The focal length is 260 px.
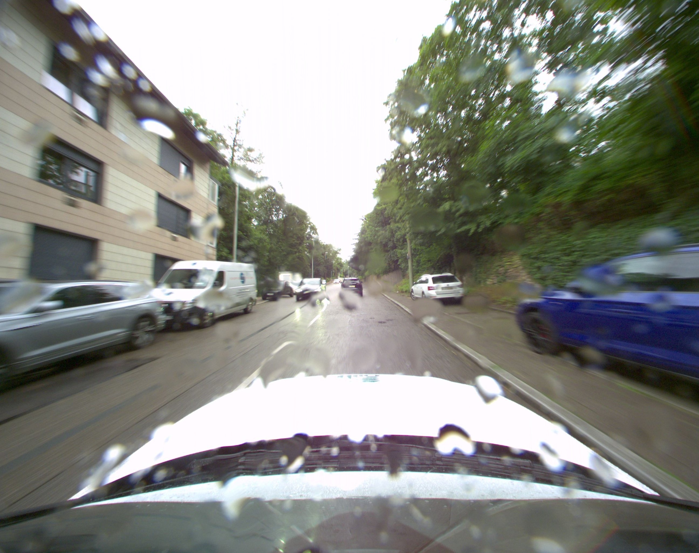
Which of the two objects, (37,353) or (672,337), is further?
(37,353)

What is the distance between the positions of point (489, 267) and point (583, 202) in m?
6.35

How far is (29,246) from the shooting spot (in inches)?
272

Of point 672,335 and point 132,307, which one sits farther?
point 132,307

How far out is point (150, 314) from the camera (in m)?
6.72

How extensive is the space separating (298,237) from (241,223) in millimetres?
33092

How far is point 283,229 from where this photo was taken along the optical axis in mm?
60089

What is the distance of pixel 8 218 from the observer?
6542 millimetres

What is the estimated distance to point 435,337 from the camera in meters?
6.81

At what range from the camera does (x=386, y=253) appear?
3794cm

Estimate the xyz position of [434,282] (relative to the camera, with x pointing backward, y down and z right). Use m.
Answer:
(-12.02, 0.36, 3.66)

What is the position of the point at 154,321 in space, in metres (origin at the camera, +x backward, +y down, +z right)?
(-6.97, 1.23, -5.31)

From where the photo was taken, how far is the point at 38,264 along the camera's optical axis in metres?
7.20

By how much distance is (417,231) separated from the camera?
51.9ft

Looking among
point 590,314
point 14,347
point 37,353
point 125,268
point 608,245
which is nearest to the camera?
point 590,314

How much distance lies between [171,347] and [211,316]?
10.6 feet

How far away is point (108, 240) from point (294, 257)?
46053mm

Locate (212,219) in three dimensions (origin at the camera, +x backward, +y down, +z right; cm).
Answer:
(-1621, -338, -879)

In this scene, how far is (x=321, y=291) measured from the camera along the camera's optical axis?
19282mm

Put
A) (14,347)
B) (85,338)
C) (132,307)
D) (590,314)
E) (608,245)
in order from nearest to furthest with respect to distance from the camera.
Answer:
1. (590,314)
2. (14,347)
3. (85,338)
4. (132,307)
5. (608,245)

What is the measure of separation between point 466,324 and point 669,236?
4472mm

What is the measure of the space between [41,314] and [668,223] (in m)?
12.1

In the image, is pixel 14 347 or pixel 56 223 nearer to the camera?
pixel 14 347
